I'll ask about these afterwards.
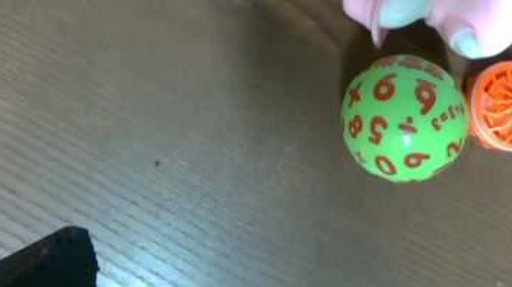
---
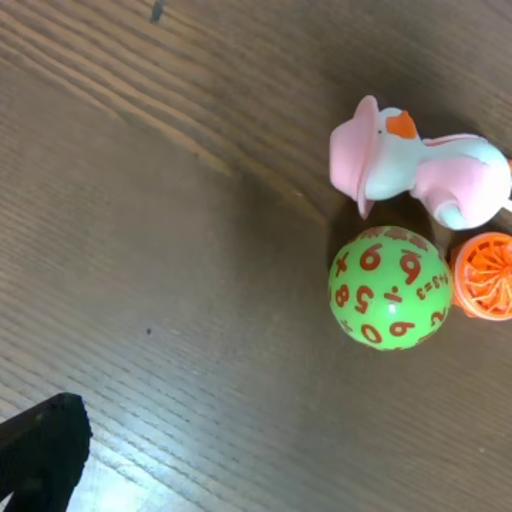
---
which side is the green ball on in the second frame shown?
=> right
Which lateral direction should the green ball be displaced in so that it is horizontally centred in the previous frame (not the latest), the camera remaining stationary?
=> left
